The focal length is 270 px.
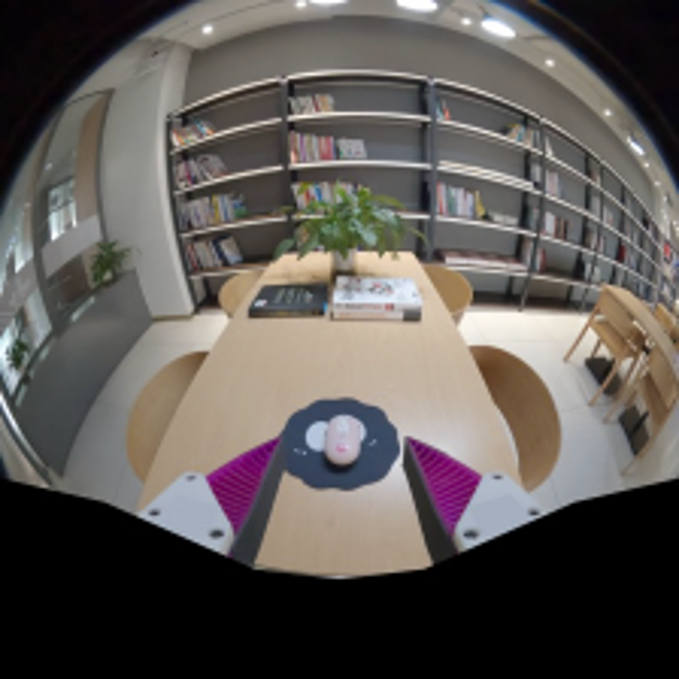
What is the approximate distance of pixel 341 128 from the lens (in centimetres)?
167.8

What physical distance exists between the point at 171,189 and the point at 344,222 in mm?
2024

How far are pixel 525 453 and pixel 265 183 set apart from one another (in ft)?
8.23

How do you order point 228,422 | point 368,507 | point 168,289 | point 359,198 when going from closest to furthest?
point 368,507, point 228,422, point 359,198, point 168,289

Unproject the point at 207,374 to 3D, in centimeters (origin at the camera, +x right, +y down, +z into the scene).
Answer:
(-33.4, 9.0, 60.7)

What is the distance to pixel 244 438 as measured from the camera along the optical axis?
459 mm

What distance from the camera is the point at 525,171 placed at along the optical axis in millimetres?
1650

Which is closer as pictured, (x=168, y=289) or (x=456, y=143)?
(x=456, y=143)

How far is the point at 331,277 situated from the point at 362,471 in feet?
2.45

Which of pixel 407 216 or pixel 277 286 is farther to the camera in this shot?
pixel 407 216

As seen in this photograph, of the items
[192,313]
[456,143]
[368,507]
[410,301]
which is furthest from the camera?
[192,313]

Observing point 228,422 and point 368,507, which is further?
point 228,422

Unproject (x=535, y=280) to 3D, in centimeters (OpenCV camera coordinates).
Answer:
(225.7, -67.5, 239.4)

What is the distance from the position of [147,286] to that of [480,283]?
3.50 m

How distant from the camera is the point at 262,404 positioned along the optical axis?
0.53 metres

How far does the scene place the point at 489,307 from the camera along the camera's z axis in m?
2.31

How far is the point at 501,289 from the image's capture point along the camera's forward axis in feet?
8.23

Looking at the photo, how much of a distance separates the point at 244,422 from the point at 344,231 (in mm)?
622

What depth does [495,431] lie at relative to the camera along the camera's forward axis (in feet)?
1.44

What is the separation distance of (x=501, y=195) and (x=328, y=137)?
5.439 ft

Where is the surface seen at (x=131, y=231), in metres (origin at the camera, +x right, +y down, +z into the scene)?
(-2.038, -1.045, 1.803)

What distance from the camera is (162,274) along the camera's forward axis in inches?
82.43

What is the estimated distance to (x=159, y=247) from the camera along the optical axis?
1930 mm
